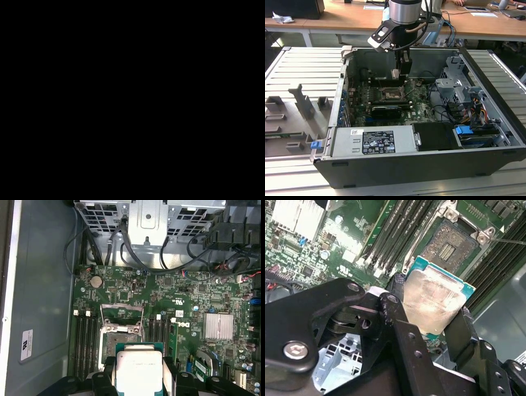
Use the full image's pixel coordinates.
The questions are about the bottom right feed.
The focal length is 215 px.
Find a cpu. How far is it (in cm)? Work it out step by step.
Pixel: (434, 302)
Edge pixels: (405, 276), (455, 316)
Apparent size = sqrt((455 - 405)^2 + (316 - 276)^2) = 64 px
Actual size: about 4.4 cm
Depth = focal length * actual size / apparent size = 215 * 4.4 / 64 = 14.8 cm
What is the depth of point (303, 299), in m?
0.079
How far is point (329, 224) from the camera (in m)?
0.234
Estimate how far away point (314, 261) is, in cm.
25.8
